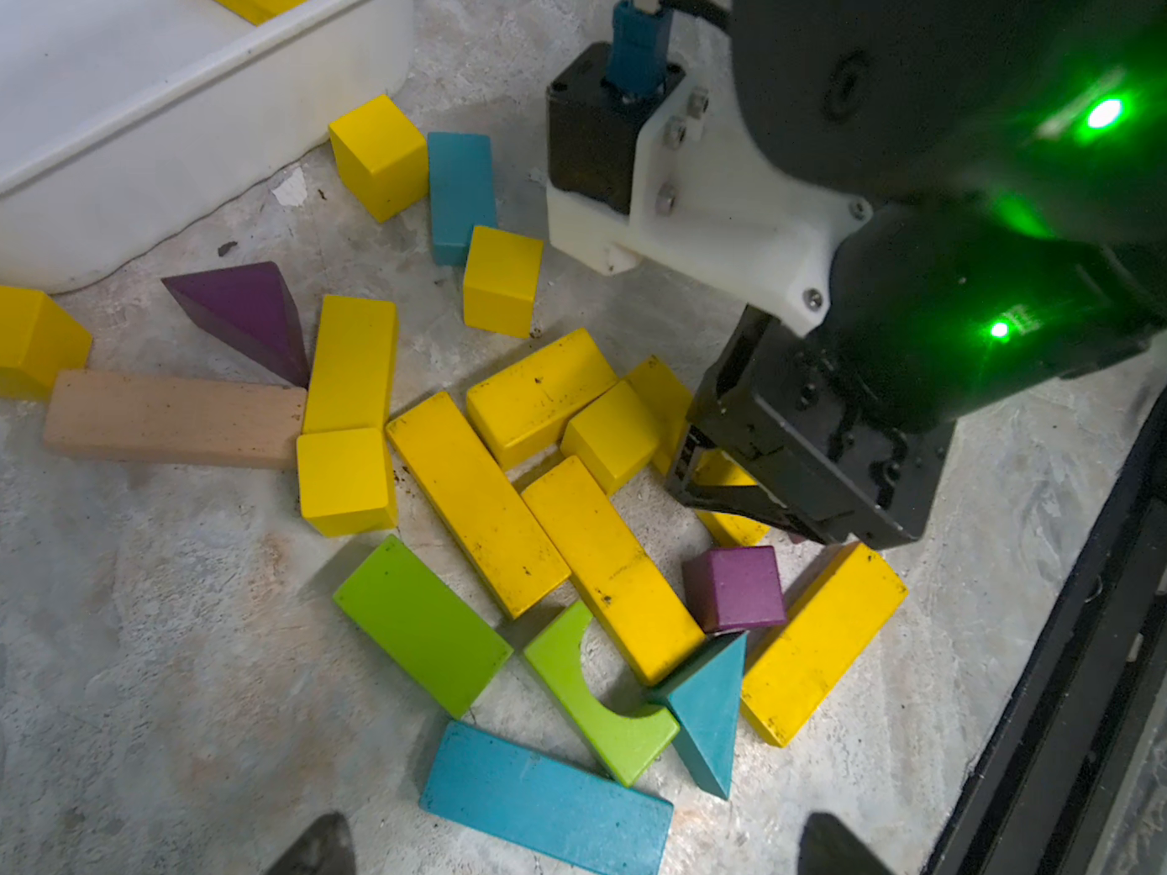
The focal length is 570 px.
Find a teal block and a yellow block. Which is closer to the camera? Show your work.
Teal block: at (498, 788), depth ~ 20.3 cm
Yellow block: at (622, 584), depth ~ 22.7 cm
Comparison: 20.3 < 22.7
Closer to the camera: teal block
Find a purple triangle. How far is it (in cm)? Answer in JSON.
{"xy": [235, 301], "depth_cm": 21.7}
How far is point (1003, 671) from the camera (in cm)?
26.1
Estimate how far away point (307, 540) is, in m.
0.226
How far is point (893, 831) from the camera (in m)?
0.236
